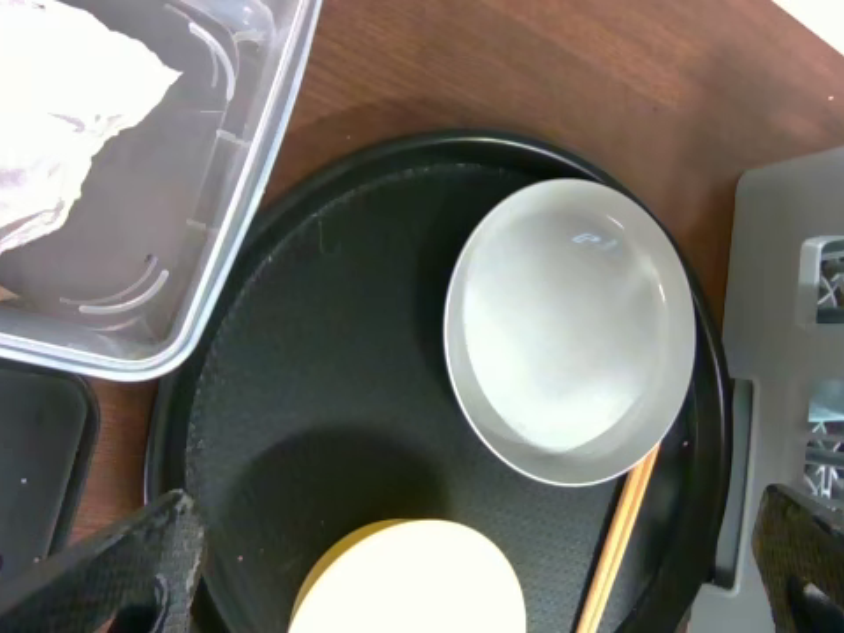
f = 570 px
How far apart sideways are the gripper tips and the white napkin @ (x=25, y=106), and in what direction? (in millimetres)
Left by 179 millimeters

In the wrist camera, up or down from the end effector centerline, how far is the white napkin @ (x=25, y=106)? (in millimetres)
Up by 49 millimeters

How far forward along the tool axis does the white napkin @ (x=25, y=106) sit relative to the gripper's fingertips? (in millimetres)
About 164 millimeters

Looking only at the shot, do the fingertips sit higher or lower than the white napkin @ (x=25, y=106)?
Lower

